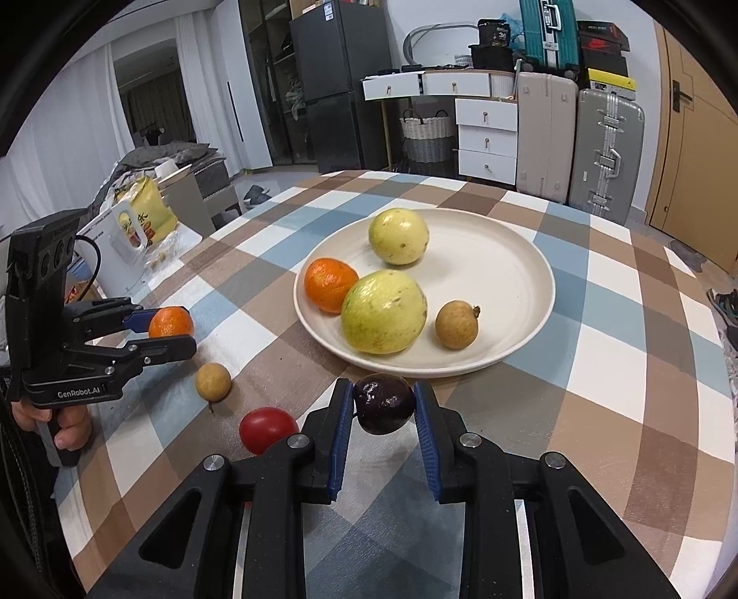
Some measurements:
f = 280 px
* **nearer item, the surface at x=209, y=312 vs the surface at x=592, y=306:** the surface at x=592, y=306
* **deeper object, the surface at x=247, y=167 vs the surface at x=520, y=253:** the surface at x=247, y=167
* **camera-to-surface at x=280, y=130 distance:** 261.4 cm
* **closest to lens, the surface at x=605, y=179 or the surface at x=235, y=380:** the surface at x=235, y=380
